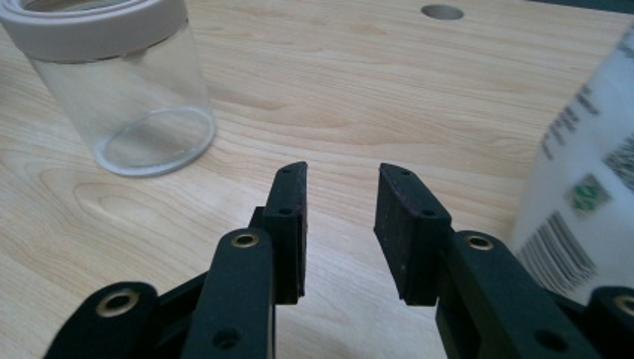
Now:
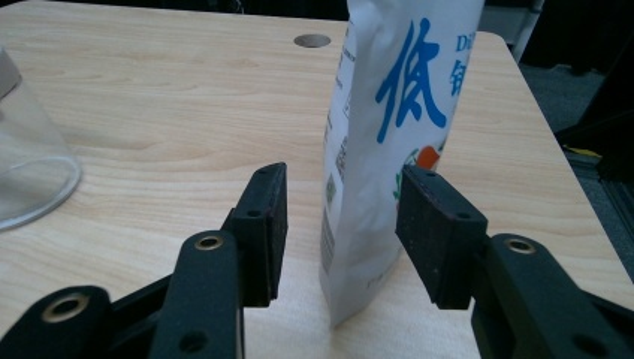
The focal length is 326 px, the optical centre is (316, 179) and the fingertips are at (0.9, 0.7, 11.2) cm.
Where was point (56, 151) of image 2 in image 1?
[189, 102]
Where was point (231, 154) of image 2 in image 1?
[372, 128]
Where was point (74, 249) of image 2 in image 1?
[216, 208]
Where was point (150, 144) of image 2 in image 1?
[281, 105]
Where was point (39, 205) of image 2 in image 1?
[179, 156]
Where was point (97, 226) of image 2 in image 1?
[238, 187]
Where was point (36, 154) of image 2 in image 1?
[171, 102]
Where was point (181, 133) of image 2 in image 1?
[313, 98]
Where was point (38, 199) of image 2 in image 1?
[176, 150]
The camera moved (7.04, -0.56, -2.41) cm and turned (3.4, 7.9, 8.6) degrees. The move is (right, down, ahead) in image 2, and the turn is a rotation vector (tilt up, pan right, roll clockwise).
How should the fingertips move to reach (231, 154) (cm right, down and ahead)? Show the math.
Same point in image 1: (372, 128)
Lens distortion: small
Without the rotation = (372, 128) rotated by (-3.4, -7.9, -8.6) degrees = (320, 144)
Disparity in x = 320 − 231 = 89 px
Pixels from centre = 320 − 316 = 4 px
Depth = (focal length × move right − pixels from centre × move ahead) ÷ disparity = (326 × 7.04 − 4 × (-2.41)) ÷ 89 = (2295.04 − (-9.64)) ÷ 89 = 2304.68 ÷ 89 = 25.9 cm
Right of the camera = (x − centre x) × depth ÷ focal length = (231 − 316) × 25.9 ÷ 326 = -6.8 cm
Down from the camera = (y − centre y) × depth ÷ focal length = (154 − 179) × 25.9 ÷ 326 = -2.0 cm
Offset = (right, down, depth) − fingertips = (-6.8, -2.0, 25.9) − (0.9, 0.7, 11.2) = (-7.7, -2.7, 14.7) cm
Between the fingers? no
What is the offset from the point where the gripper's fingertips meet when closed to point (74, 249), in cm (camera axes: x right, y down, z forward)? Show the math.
Same point in image 1: (216, 208)
Lens distortion: small
Without the rotation = (216, 208) rotated by (-3.4, -7.9, -8.6) degrees = (171, 249)
Disparity in x = 171 − 74 = 97 px
Pixels from centre = 171 − 316 = -145 px
Depth = (focal length × move right − pixels from centre × move ahead) ÷ disparity = (326 × 7.04 − (-145) × (-2.41)) ÷ 97 = (2295.04 − 349.45) ÷ 97 = 1945.59 ÷ 97 = 20.1 cm
Right of the camera ≈ -15.1 cm
Down from the camera ≈ 4.4 cm
Offset = (right, down, depth) − fingertips = (-15.1, 4.4, 20.1) − (0.9, 0.7, 11.2) = (-16.0, 3.7, 8.9) cm
Between the fingers? no
